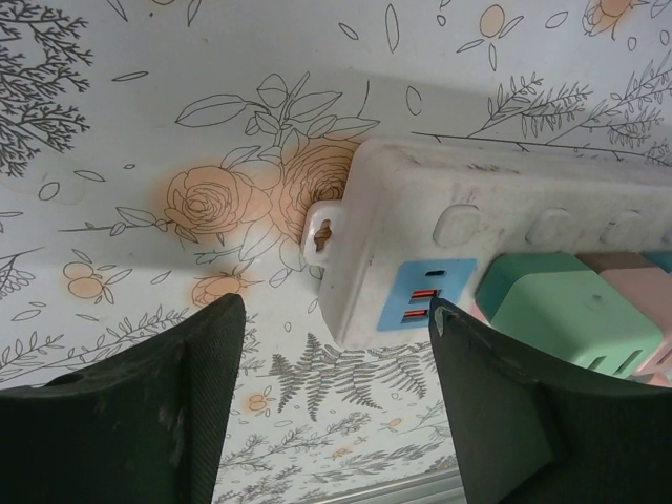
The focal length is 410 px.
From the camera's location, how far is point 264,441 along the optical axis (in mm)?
237

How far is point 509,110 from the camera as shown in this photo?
0.505 ft

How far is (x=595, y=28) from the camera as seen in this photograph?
0.145 meters

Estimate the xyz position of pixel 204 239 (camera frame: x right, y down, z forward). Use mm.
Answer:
(-45, -5, 145)

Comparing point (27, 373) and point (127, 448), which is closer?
point (127, 448)

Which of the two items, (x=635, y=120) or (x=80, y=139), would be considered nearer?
(x=80, y=139)

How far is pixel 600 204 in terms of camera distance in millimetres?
155

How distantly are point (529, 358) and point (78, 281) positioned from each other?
0.140m

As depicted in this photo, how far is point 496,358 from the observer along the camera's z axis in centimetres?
8.8

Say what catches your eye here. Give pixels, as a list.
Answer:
- blue USB panel (431, 295)

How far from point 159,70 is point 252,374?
0.139m

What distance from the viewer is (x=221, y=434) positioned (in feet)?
0.409

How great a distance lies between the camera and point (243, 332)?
150mm

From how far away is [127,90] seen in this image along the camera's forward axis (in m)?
0.110

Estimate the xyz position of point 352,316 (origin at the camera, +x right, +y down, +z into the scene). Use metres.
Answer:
(0.007, 0.023, 0.148)

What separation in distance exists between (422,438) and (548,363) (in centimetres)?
25.1

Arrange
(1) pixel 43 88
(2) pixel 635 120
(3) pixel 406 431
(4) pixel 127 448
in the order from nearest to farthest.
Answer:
(4) pixel 127 448 → (1) pixel 43 88 → (2) pixel 635 120 → (3) pixel 406 431

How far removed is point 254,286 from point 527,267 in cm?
10.4
